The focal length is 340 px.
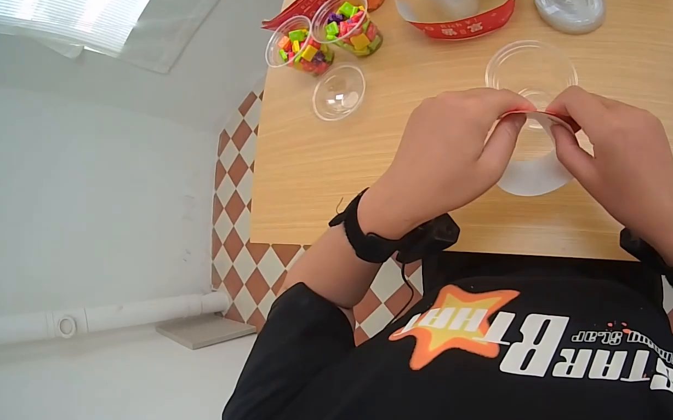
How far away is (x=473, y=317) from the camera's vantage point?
0.768 ft

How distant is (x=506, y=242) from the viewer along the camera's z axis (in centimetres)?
37.0

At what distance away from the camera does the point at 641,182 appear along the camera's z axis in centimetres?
14.5

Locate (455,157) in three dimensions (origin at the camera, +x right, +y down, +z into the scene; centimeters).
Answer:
(7.6, -3.6, 20.8)

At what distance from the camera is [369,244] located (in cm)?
27.1

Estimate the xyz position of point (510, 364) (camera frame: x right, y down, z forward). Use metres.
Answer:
(0.119, 0.107, 0.195)

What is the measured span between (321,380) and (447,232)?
16.1 centimetres

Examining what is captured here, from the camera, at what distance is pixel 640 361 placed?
139mm

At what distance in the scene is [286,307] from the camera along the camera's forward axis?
335mm

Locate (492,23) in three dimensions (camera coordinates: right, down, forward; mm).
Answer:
(190, -259, 368)

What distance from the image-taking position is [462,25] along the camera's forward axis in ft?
1.225

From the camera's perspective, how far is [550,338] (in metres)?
0.197

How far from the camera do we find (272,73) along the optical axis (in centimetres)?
61.8
